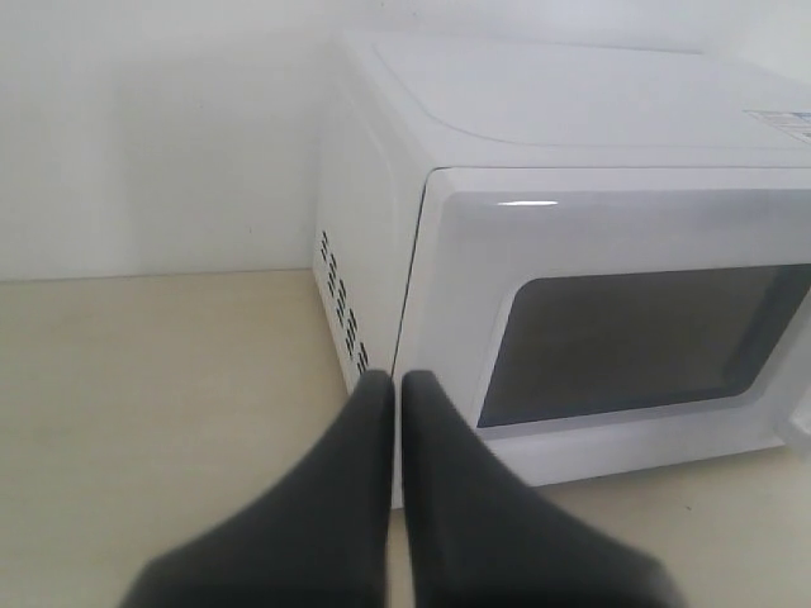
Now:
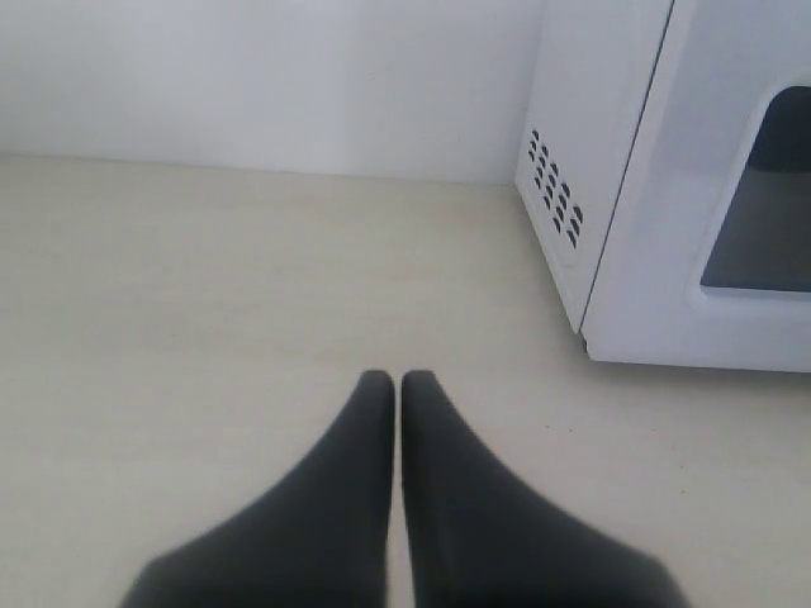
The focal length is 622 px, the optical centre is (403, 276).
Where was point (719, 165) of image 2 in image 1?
[478, 343]
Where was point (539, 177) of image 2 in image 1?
[331, 284]
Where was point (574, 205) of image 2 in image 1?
[361, 342]
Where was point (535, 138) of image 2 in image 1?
[325, 241]
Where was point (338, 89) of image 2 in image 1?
[102, 190]
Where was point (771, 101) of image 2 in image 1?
[515, 292]
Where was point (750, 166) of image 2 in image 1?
[505, 340]
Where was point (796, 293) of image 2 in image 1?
[558, 421]
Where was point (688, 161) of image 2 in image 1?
[450, 343]
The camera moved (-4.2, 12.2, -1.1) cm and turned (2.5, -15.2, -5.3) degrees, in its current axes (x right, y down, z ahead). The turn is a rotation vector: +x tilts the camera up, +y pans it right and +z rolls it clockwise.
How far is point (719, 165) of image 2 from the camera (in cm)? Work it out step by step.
Same point in image 1: (478, 343)
Lens distortion: small
Without the rotation = (478, 343) rotated by (-2.5, 15.2, 5.3) degrees = (647, 392)
Disparity in y = 392 − 165 = 227 px
Pixels from centre = 392 − 276 = 116 px
Depth = (focal length × move down − pixels from centre × move ahead) ÷ disparity = (622 × 12.2 − 116 × (-1.1)) ÷ 227 = (7588.4 − (-127.6)) ÷ 227 = 7716 ÷ 227 = 34.0 cm
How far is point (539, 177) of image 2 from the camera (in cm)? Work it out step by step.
Same point in image 1: (331, 284)
Lens distortion: small
Without the rotation = (331, 284) rotated by (-2.5, 15.2, 5.3) degrees = (495, 312)
Disparity in y = 312 − 177 = 135 px
Pixels from centre = 312 − 276 = 36 px
Depth = (focal length × move down − pixels from centre × move ahead) ÷ disparity = (622 × 12.2 − 36 × (-1.1)) ÷ 135 = (7588.4 − (-39.6)) ÷ 135 = 7628 ÷ 135 = 56.5 cm
